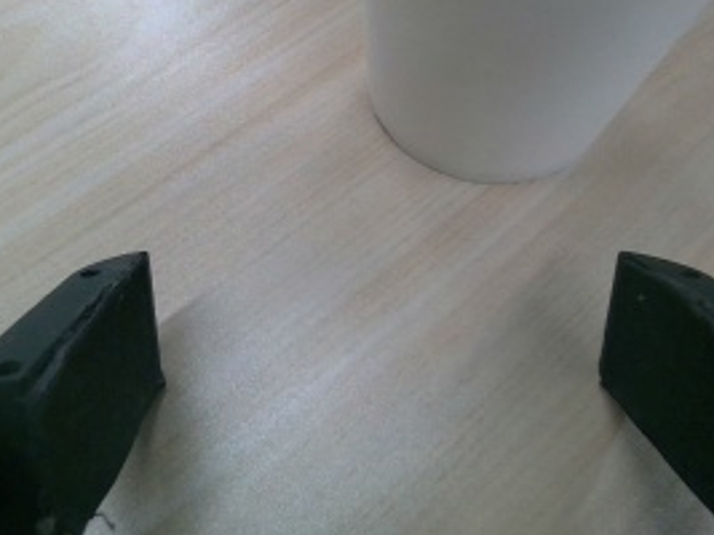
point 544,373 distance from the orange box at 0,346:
not in this picture
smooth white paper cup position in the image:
533,41
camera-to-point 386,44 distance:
11.6 cm
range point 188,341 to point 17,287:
3.9 cm
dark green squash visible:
no
